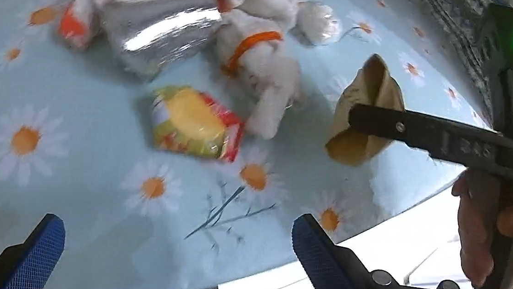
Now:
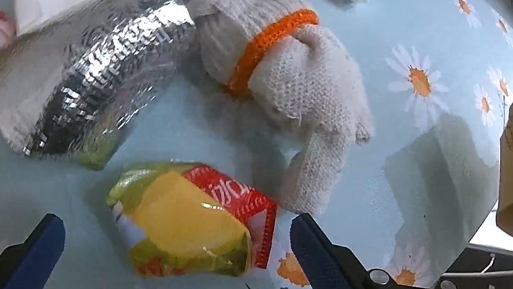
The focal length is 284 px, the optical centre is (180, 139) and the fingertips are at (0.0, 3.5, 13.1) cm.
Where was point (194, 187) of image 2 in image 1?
[201, 100]
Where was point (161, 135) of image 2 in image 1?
[184, 79]
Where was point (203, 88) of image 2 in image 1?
[212, 64]
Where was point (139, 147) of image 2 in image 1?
[170, 82]
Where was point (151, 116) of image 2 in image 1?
[181, 68]
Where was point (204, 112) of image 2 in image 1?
[210, 76]
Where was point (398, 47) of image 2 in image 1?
[339, 76]
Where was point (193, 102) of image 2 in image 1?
[205, 69]
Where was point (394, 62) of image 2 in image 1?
[333, 83]
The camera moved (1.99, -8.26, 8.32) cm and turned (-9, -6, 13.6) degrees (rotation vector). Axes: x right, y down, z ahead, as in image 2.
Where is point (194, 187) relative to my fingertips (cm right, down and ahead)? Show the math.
In image 1: (201, 100)
Lens distortion: small
With the camera's turn undone = (201, 100) rotated by (9, 6, -13.6) degrees = (217, 45)
Disparity in y = 45 − 187 = -142 px
Pixels from centre = 45 − 139 = -94 px
Depth = (focal length × move down − pixels from centre × move ahead) / disparity = (284 × (-8.26) − (-94) × 8.32) / (-142) = (-2345.84 − (-782.08)) / (-142) = -1563.76 / (-142) = 11.0 cm
Right of the camera = (x − centre x) × depth / focal length = (194 − 180) × 11.0 / 284 = 0.5 cm
Down from the camera = (y − centre y) × depth / focal length = (187 − 139) × 11.0 / 284 = 1.9 cm
Offset = (right, down, depth) − fingertips = (0.5, 1.9, 11.0) − (0.0, 3.5, 13.1) = (0.5, -1.6, -2.1) cm
Between the fingers? no
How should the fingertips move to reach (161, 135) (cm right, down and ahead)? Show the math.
In image 1: (184, 79)
Lens distortion: small
With the camera's turn undone = (184, 79) rotated by (9, 6, -13.6) degrees = (194, 28)
Disparity in y = 28 − 135 = -107 px
Pixels from centre = 28 − 139 = -111 px
Depth = (focal length × move down − pixels from centre × move ahead) / disparity = (284 × (-8.26) − (-111) × 8.32) / (-107) = (-2345.84 − (-923.52)) / (-107) = -1422.32 / (-107) = 13.3 cm
Right of the camera = (x − centre x) × depth / focal length = (161 − 180) × 13.3 / 284 = -0.9 cm
Down from the camera = (y − centre y) × depth / focal length = (135 − 139) × 13.3 / 284 = -0.2 cm
Offset = (right, down, depth) − fingertips = (-0.9, -0.2, 13.3) − (0.0, 3.5, 13.1) = (-0.9, -3.7, 0.2) cm
Between the fingers? no
